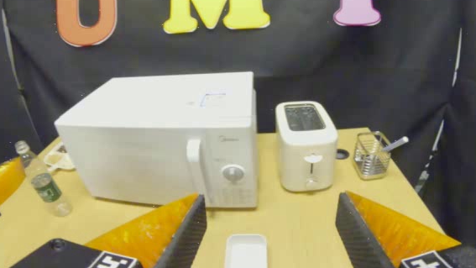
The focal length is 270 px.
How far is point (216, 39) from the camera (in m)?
0.91
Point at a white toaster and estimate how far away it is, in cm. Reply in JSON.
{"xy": [306, 145], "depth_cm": 57.3}
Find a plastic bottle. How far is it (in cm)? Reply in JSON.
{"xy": [44, 181], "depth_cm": 40.3}
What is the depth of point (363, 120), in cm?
101.4
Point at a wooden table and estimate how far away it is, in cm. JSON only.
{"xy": [301, 231], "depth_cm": 49.4}
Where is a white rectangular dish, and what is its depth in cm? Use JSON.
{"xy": [246, 266], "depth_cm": 39.6}
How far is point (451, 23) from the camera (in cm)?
82.4
